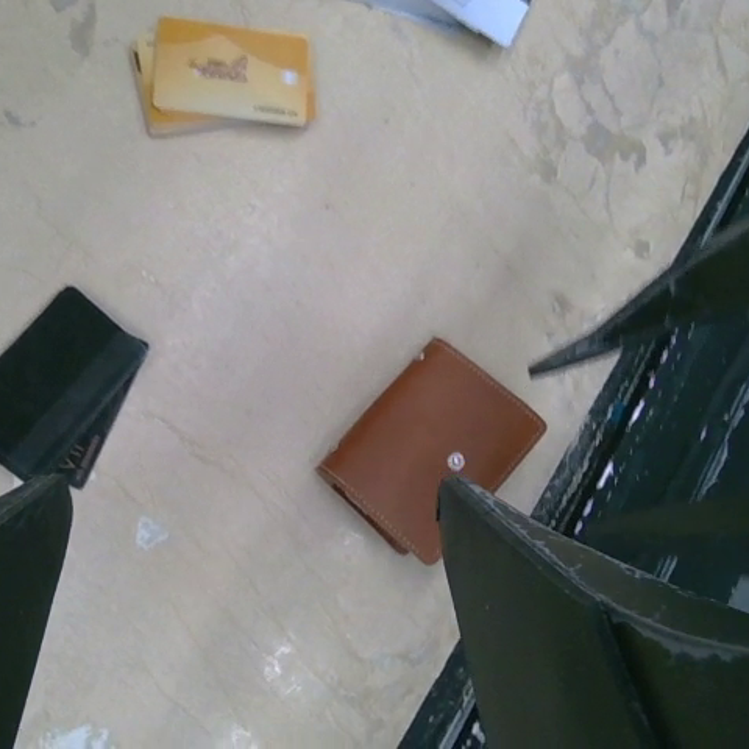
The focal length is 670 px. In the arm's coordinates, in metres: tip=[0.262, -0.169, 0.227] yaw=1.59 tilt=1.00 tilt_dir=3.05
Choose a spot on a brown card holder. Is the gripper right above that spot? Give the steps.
Brown card holder: pixel (448, 425)
Going straight down, the gripper lands at: (198, 484)
Gap right in the image ≈ 0.134 m
Gap up in the image ≈ 0.032 m
Image right, in the arm's axes = (cos(yaw), sin(yaw)) = (cos(1.59), sin(1.59)) = (-0.019, 1.000)
Image up, in the arm's axes = (-sin(yaw), cos(yaw)) = (-1.000, -0.019)
Move = gap right × image right + gap up × image up = 0.134 × (-0.019, 1.000) + 0.032 × (-1.000, -0.019) = (-0.035, 0.133) m
New position = tip + move = (0.262, -0.169) + (-0.035, 0.133) = (0.227, -0.036) m
Distance to move = √((-0.035)² + 0.133²) = 0.138 m
Lined up (within 0.02 m)? 0.138 ≥ 0.02, so no
